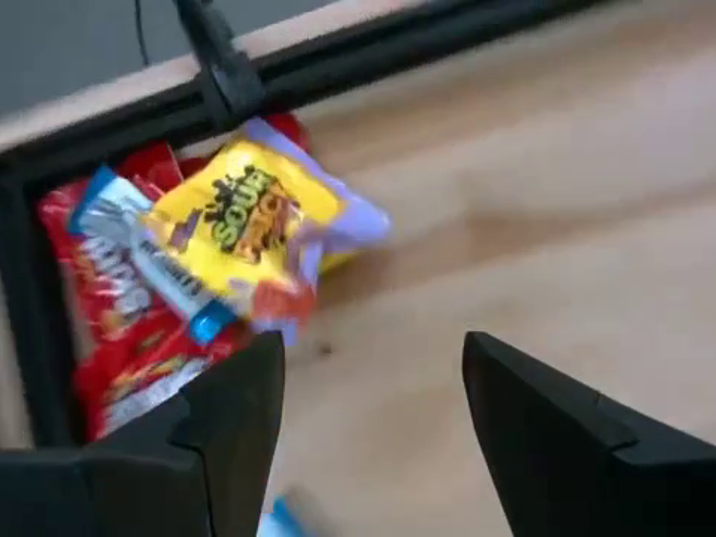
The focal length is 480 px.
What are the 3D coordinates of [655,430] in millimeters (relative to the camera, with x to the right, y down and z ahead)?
(40, 22, 66)

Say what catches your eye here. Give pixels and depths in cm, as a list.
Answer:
- yellow packet (251, 209): 19.7 cm

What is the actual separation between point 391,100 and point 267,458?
0.594 ft

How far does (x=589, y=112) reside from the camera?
217 millimetres

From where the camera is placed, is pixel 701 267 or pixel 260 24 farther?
pixel 260 24

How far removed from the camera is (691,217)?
0.685 feet

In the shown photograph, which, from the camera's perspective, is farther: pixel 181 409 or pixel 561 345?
pixel 561 345

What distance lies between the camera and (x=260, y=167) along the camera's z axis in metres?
0.201

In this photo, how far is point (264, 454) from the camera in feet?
0.281

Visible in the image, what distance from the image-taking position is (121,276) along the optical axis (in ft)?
0.696

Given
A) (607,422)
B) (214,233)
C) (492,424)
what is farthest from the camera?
(214,233)

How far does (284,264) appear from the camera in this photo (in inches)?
7.56

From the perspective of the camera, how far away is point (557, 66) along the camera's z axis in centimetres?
22.0

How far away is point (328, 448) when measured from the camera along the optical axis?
21.2 centimetres

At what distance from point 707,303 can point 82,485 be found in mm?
237

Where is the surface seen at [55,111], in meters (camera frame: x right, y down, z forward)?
(-0.149, -0.078, 0.230)

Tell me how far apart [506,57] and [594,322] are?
0.124 m

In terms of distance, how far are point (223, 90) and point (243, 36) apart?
0.126 feet
